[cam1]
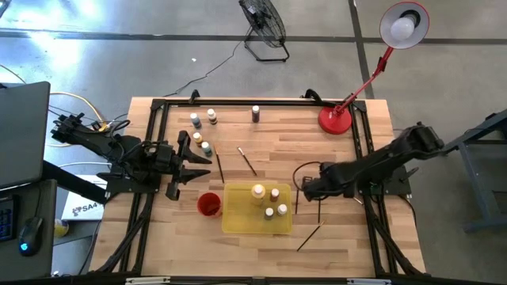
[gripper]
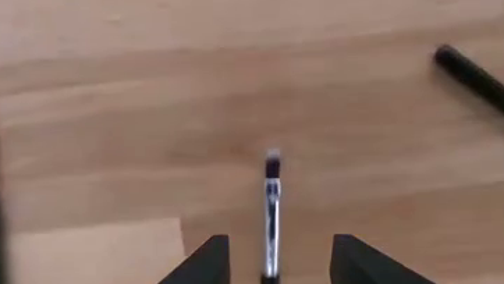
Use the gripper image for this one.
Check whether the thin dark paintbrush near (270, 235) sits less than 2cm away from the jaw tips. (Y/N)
N
